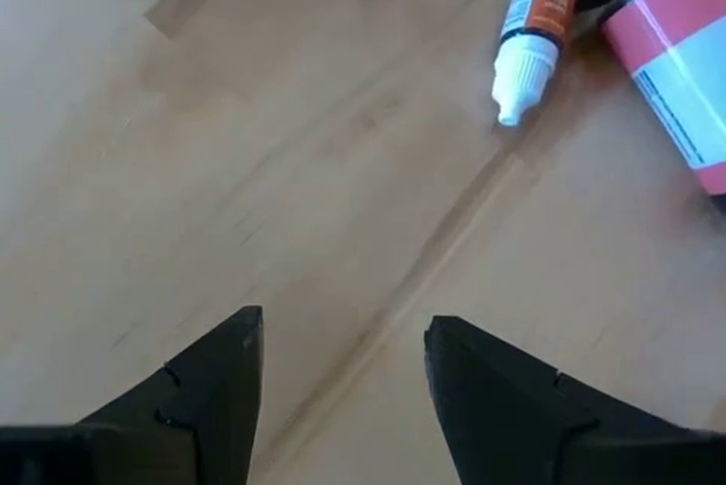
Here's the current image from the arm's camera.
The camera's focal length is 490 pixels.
Prompt: Measure longest side of the white cap @ x=527, y=59. [millimetres] Leave out the unit.
Response: 27

Prompt: Looking at the white cap @ x=527, y=59, how wide is it in millimetres? Leave out the unit.
Response: 15

Prompt: i need the depth for the white cap @ x=527, y=59
[millimetres] Leave out the unit.
Response: 147

